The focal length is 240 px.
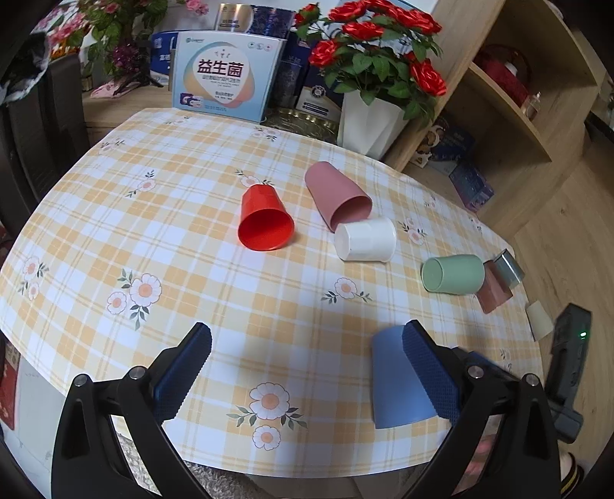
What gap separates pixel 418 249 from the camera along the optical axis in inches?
15.63

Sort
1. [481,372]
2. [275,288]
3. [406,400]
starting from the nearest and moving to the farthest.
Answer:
[481,372] < [406,400] < [275,288]

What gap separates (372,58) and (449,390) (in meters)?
0.434

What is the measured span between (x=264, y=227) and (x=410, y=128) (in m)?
0.420

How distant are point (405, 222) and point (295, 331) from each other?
311 mm

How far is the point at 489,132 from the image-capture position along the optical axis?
24.52 inches

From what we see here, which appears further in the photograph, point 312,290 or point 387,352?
point 312,290

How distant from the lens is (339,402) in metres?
0.212

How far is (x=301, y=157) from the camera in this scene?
0.444 metres

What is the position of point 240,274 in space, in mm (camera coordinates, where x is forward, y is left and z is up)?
(264, 74, -22)

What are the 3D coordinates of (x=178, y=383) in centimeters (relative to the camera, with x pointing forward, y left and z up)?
(7.3, 5.0, -5.0)

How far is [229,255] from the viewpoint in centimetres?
27.2

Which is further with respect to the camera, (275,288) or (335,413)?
(275,288)

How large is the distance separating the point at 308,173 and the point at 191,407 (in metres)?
0.351

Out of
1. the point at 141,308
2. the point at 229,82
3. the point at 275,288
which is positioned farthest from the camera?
the point at 229,82

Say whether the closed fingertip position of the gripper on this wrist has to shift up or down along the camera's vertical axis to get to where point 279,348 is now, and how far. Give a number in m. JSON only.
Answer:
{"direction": "down", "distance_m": 0.062}

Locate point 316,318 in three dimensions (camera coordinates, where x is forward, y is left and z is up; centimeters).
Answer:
(26.1, -1.2, -7.2)

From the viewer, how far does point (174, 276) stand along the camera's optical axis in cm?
23.4

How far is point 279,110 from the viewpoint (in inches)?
24.39

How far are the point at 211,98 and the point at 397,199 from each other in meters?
0.530

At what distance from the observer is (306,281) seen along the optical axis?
0.286m

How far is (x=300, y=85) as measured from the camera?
1.934 ft

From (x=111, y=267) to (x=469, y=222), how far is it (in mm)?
797

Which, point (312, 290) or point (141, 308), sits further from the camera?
point (312, 290)

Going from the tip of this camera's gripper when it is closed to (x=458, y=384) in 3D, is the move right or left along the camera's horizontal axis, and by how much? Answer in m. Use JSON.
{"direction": "right", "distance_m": 0.053}

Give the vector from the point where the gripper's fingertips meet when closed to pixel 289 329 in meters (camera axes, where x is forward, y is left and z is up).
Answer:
(0.114, 0.017, -0.045)

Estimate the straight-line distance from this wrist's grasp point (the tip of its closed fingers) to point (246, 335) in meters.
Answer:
0.123
